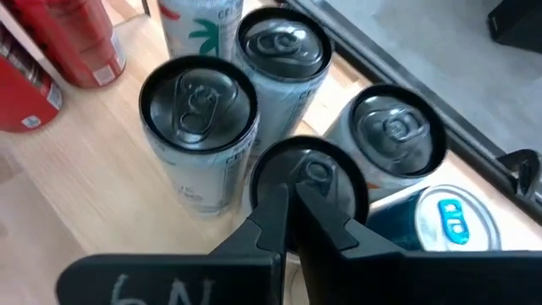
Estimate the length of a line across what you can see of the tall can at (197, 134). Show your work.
True size ≈ 5.1 cm
Edges: (159, 157), (255, 102)
Size in the image = √((255 - 159)² + (157 - 102)²) = 111 px
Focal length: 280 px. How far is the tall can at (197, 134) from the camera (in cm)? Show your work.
Distance from the camera = focal length × true size / size in the image = 280 × 5.1 / 111 = 12.9 cm
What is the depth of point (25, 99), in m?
0.225
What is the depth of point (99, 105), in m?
0.281
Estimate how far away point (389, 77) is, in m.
0.403
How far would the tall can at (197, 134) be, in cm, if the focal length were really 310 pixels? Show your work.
Distance from the camera = focal length × true size / size in the image = 310 × 5.1 / 111 = 14.2 cm
